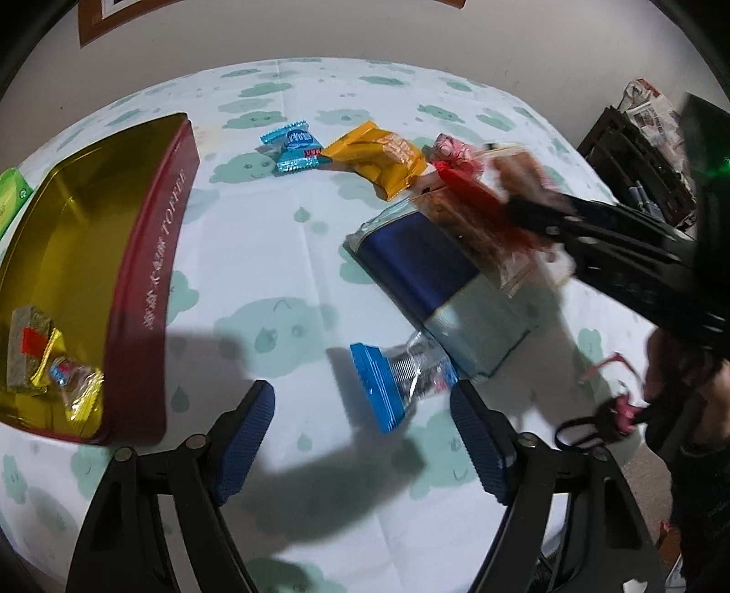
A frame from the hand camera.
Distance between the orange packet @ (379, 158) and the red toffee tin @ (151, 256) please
16.9cm.

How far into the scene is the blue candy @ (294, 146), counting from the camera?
18.4cm.

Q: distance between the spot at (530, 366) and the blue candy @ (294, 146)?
23.2cm.

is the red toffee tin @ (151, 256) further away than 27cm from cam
No.

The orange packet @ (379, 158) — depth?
19.0cm.

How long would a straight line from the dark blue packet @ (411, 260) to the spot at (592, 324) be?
18.7cm.

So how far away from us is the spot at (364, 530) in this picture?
10.8cm.

